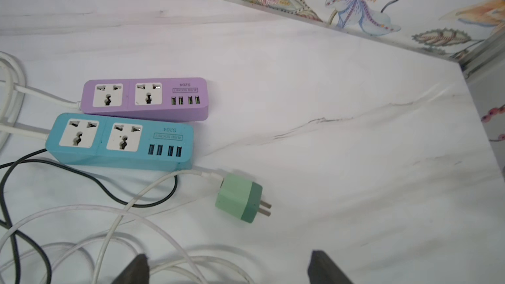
To crop this photo so the green adapter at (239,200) is cut out but the purple power strip at (158,99) stays in, which side should be trimmed: left or right?
=> right
The arm nudges the blue power strip at (87,140) directly toward the green adapter. In which image direction does the blue power strip at (87,140) move, right or left?
=> right
If the picture were mirrored top-to-bottom, would the blue power strip at (87,140) then sit nearer the top edge than the green adapter?
=> no
Suppose the image is mirrored so that its left and right trade places. Is the blue power strip at (87,140) then on the right or left side?
=> right
